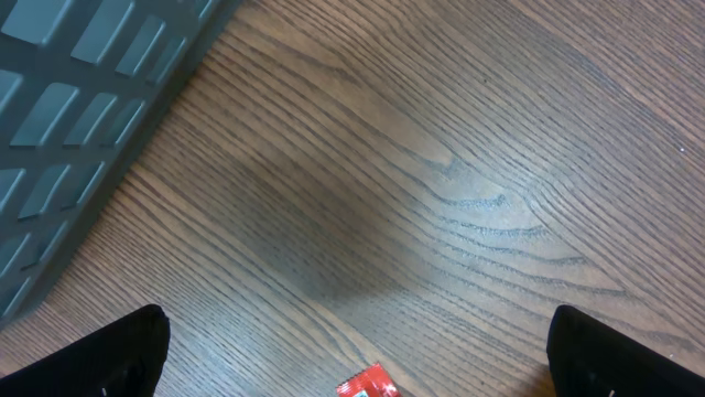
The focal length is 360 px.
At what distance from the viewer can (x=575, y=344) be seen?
0.271ft

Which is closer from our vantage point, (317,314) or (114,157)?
(114,157)

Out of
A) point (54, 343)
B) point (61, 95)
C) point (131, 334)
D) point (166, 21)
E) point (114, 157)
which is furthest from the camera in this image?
point (54, 343)

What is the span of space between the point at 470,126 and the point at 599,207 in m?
0.093

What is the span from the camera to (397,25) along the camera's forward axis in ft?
0.693

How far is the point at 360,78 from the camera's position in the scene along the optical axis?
21.5 centimetres

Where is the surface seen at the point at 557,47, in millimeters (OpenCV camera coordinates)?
(120, -89, 209)

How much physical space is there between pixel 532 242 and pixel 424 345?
0.306 ft

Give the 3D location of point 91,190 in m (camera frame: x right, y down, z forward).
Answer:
(-0.137, -0.005, 0.185)

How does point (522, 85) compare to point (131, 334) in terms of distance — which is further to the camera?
point (522, 85)

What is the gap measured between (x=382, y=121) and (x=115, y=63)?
136 millimetres

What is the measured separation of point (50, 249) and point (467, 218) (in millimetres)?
231

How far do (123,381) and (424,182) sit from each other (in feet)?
0.579

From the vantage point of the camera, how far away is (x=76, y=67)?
11.9 centimetres

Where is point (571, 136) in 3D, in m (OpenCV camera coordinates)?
(0.130, -0.038, 0.212)

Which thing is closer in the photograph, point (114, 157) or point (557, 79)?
point (114, 157)

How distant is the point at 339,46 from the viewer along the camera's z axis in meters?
0.213

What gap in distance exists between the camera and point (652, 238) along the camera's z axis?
215 millimetres

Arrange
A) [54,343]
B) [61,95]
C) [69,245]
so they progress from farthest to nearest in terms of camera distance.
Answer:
[54,343], [69,245], [61,95]

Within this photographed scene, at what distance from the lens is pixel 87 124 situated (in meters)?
0.144

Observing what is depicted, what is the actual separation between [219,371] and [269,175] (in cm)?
13.3

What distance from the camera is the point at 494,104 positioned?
21.3 centimetres

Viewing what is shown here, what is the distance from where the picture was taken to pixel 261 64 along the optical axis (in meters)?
0.216
